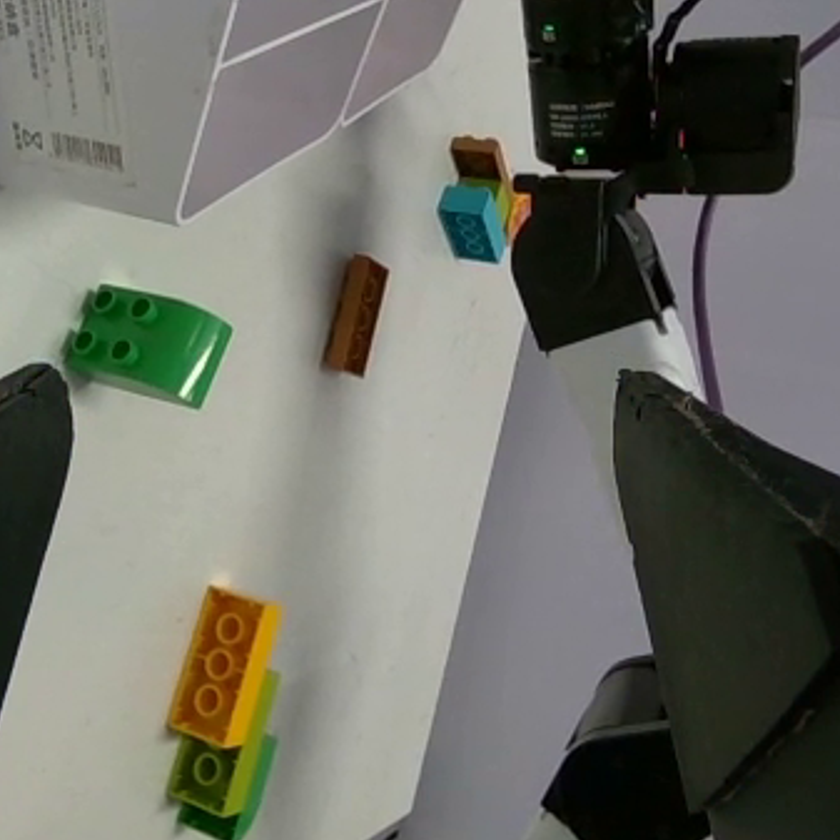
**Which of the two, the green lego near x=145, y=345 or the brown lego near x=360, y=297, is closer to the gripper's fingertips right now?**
the green lego

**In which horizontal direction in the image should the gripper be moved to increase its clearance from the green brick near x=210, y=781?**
right

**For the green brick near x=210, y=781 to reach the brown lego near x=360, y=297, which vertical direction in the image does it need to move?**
up

